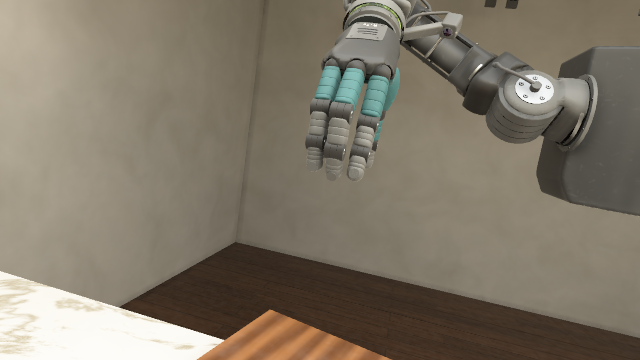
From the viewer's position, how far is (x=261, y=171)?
3.827m

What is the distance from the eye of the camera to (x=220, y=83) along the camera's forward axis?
312.2 cm

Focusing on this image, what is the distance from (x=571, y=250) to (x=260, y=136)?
3091 mm

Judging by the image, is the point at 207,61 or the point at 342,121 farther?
the point at 207,61

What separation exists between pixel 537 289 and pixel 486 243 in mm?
595

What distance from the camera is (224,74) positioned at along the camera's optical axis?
3.159m

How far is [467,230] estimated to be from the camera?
3376mm

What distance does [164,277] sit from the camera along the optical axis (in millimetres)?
2838

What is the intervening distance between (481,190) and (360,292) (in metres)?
1.440

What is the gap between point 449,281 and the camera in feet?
11.358

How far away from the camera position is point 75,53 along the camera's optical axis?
1.792 m

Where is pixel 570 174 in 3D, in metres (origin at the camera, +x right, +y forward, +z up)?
(0.429, 0.619, 0.009)

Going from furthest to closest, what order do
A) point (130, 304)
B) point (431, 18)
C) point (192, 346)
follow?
point (130, 304) > point (431, 18) > point (192, 346)

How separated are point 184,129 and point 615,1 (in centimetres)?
358.0

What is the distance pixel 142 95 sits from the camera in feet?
7.456

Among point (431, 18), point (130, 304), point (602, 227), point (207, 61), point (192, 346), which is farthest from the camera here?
point (602, 227)

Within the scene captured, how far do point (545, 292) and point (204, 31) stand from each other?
3.661m

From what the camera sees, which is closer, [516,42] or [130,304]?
[130,304]

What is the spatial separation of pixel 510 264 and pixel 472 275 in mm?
346

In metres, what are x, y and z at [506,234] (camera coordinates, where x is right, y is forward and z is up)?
(1.699, 3.296, -0.496)

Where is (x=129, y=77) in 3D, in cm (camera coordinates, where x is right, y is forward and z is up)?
(-113.0, 214.7, 60.8)

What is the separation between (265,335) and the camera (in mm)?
670

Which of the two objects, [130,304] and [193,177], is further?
[193,177]
